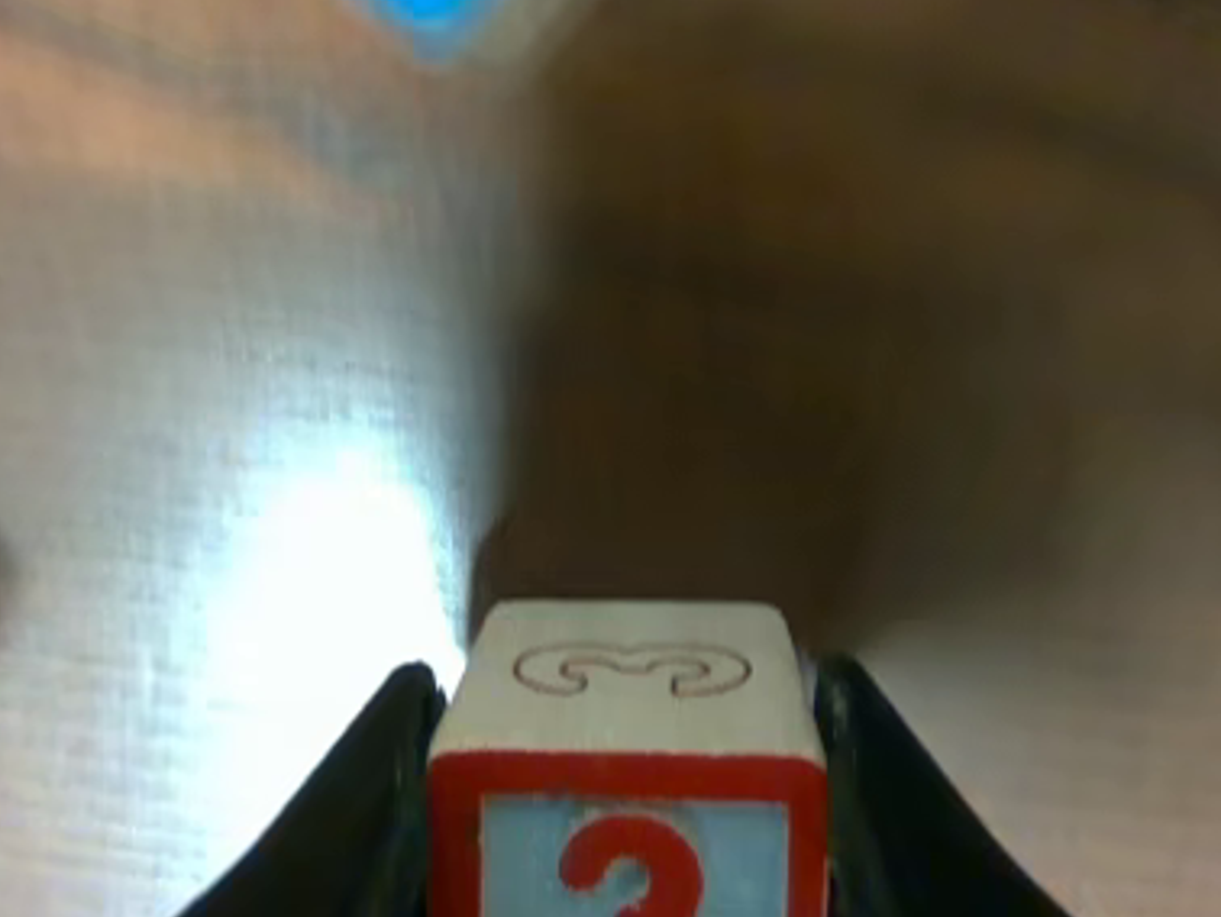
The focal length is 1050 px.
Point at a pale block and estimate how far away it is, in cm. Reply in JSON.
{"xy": [625, 766], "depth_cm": 7.2}
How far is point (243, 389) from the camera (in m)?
0.102
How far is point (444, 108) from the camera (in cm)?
9.4
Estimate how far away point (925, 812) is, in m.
0.066
